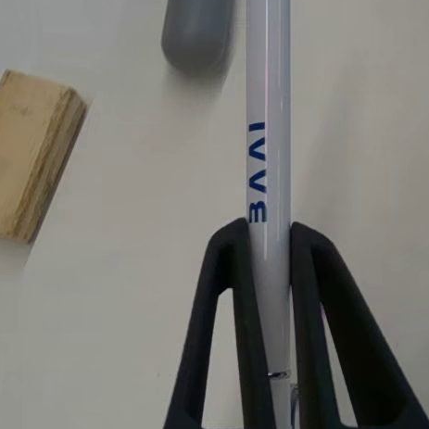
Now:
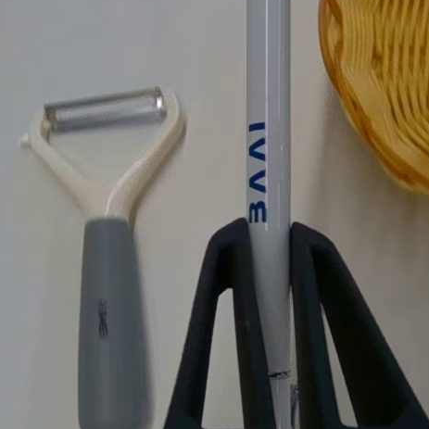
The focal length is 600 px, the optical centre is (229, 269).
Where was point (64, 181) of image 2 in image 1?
out of view
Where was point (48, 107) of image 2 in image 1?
out of view
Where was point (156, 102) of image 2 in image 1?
out of view
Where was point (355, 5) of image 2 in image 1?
out of view
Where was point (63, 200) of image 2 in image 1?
out of view
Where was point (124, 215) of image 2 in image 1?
out of view
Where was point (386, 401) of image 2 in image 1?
on the gripper
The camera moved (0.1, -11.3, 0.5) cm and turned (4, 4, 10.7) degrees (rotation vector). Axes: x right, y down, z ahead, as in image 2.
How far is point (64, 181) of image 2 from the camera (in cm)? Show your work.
Match in image 1: out of view, so can't triangulate
Depth by eye ≈ 25.6 cm
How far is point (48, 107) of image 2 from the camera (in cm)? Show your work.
Match in image 1: out of view, so can't triangulate
Depth by eye ≈ 26.6 cm
